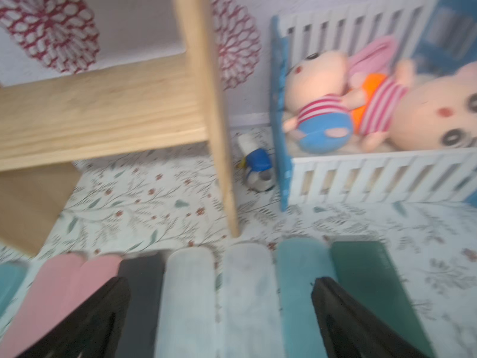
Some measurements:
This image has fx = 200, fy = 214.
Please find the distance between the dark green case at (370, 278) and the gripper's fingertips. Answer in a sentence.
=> The Euclidean distance from the gripper fingertips to the dark green case at (370, 278) is 0.259 metres.
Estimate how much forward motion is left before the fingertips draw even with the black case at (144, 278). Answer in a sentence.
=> The axial distance from the jaws to the black case at (144, 278) is 0.141 metres.
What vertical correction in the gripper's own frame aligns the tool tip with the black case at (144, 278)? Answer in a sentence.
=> The up/down offset of the black case at (144, 278) from the tool axis, in the gripper frame, is 0.176 metres down.
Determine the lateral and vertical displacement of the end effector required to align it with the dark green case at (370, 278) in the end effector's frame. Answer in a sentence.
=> Aligning the claw with the dark green case at (370, 278) in the gripper frame takes 0.189 metres to the right and 0.136 metres down.
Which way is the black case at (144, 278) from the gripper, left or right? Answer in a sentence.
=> From the hand's current position, the black case at (144, 278) is to the left.
